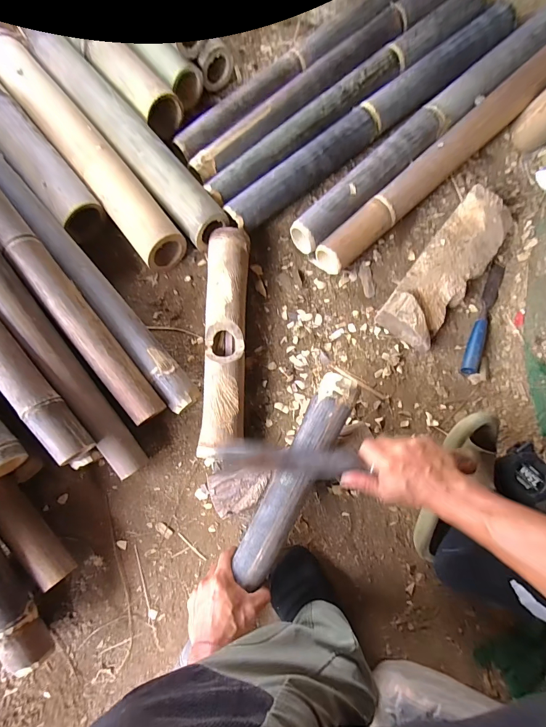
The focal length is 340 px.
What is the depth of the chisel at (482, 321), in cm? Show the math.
Edges: (496, 262), (468, 377)
True span: about 21.5 cm
Span in the image = sqrt((496 - 468)^2 + (377 - 262)^2) = 118 px
Depth = focal length * true span / span in the image = 340 * 21.5 / 118 = 61.9 cm
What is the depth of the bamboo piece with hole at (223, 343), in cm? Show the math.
Edges: (220, 228), (208, 459)
True span: about 40.3 cm
Span in the image = sqrt((220 - 208)^2 + (459 - 228)^2) = 231 px
Depth = focal length * true span / span in the image = 340 * 40.3 / 231 = 59.3 cm
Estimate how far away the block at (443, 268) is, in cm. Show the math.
Edges: (501, 198), (398, 339)
True span: about 31.1 cm
Span in the image = sqrt((501 - 398)^2 + (339 - 198)^2) = 175 px
Depth = focal length * true span / span in the image = 340 * 31.1 / 175 = 60.4 cm
